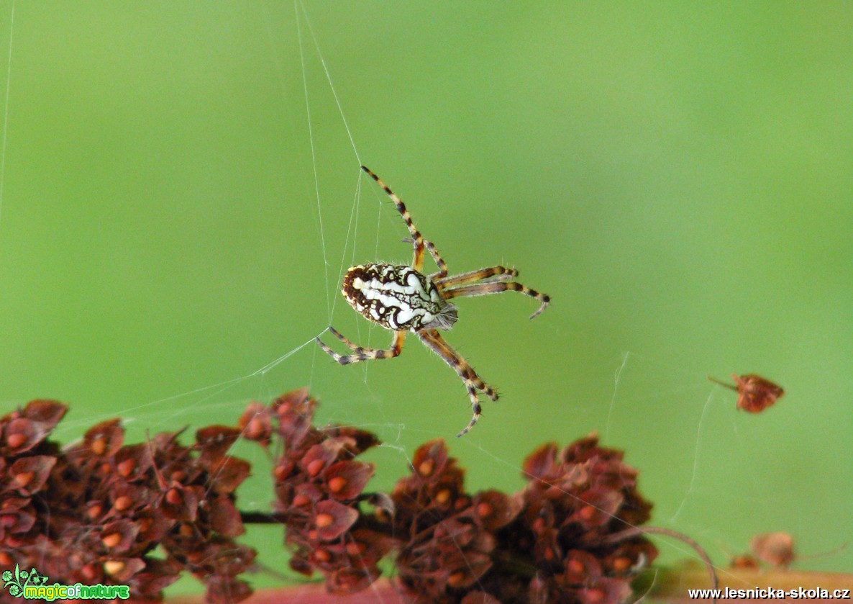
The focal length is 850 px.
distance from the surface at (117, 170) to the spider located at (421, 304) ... 0.043 m.
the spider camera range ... 0.082 m.
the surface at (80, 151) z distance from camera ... 0.100 m.
